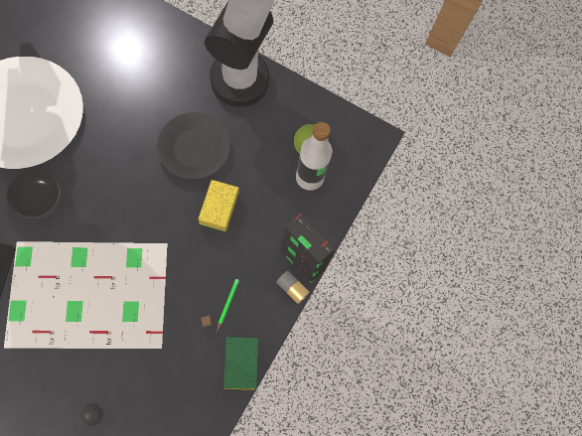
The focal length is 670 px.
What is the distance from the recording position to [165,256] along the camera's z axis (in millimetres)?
1349

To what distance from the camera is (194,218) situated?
137.7 cm

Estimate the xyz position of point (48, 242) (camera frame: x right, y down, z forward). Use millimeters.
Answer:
(-485, 50, 1342)

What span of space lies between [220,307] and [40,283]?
1.169 ft

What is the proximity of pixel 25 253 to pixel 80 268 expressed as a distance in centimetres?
11.5

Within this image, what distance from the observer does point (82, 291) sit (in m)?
1.32

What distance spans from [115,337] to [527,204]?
161.9 cm

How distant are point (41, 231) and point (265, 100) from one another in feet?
1.78

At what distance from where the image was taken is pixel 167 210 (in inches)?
54.31

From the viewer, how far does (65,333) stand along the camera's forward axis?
128.9 cm

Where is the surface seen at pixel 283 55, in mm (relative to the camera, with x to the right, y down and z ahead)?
(-28, -603, 2496)

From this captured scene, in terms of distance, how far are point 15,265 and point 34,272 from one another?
40mm

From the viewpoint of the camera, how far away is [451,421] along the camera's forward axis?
2.13m

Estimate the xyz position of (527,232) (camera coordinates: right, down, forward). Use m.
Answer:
(0.822, 0.052, 2.343)

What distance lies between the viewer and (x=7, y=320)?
1290 millimetres

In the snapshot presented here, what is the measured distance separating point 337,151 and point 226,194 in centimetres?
26.2

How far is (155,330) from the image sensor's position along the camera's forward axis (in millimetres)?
1303

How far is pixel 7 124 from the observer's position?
1.41 meters
